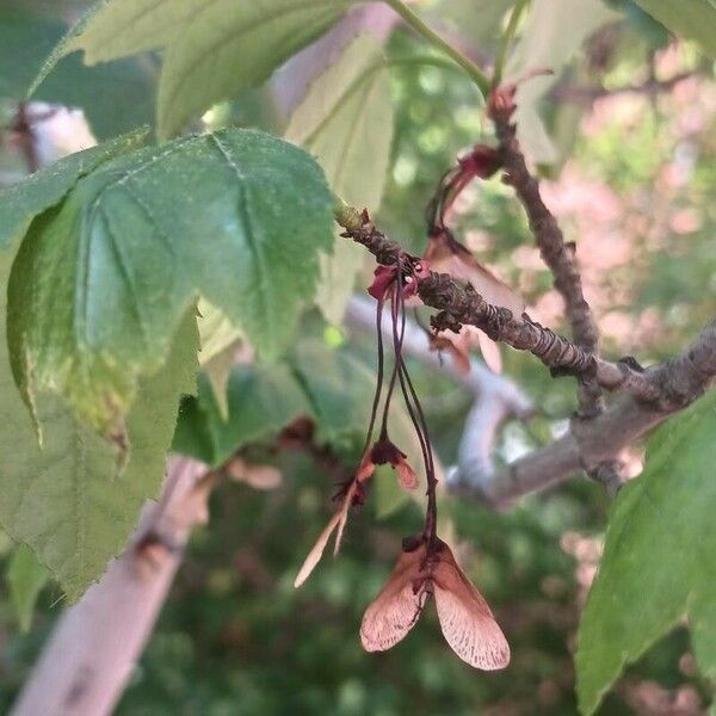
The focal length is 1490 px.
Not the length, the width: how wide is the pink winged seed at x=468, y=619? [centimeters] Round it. 1 centimeter
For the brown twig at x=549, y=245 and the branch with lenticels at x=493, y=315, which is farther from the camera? the brown twig
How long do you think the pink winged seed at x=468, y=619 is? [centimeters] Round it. 2 centimeters
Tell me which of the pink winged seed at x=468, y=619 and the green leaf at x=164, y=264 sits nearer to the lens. the green leaf
